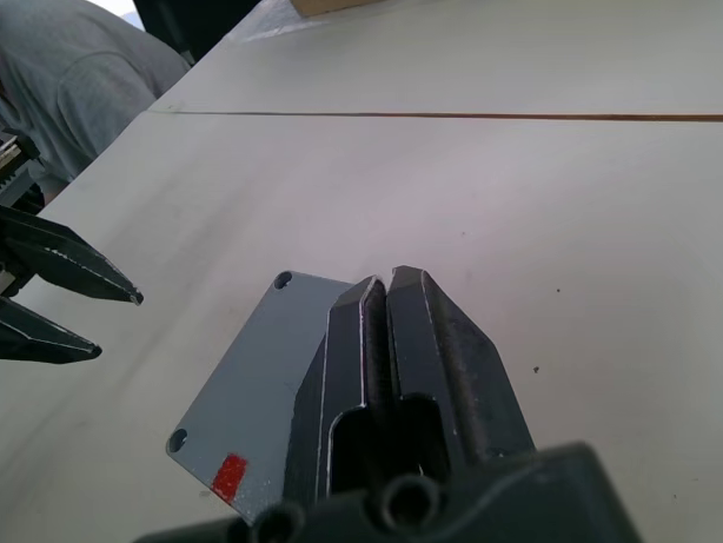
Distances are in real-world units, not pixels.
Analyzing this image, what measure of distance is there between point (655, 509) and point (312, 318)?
10.6cm

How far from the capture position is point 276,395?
4.68 inches

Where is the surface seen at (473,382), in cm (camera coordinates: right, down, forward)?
(1.5, 1.5, 6.3)

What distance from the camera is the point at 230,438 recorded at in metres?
0.116

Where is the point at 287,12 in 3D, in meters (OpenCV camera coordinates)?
(-0.081, -0.285, 0.498)

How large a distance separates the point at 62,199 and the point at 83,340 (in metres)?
0.310

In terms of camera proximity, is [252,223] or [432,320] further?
[252,223]

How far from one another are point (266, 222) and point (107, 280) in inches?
3.87

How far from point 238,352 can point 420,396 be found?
0.287 ft

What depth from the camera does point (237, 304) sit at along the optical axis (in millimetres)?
225

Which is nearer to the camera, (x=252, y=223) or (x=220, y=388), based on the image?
(x=220, y=388)

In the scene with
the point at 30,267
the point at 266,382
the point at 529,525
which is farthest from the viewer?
the point at 30,267

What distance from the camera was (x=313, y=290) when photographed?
0.466 feet

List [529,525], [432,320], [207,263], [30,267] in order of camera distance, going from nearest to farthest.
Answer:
[529,525]
[432,320]
[30,267]
[207,263]

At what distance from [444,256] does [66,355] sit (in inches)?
6.01

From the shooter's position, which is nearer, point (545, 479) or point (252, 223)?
point (545, 479)

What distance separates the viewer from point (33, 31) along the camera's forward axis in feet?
2.483

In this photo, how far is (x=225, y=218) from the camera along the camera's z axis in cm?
28.0

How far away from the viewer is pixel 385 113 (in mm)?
297

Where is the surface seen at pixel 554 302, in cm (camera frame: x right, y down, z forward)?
(7.1, 1.1, 17.1)

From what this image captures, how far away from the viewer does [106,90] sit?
72.6 centimetres

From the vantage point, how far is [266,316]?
5.65 inches

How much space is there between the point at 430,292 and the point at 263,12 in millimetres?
555
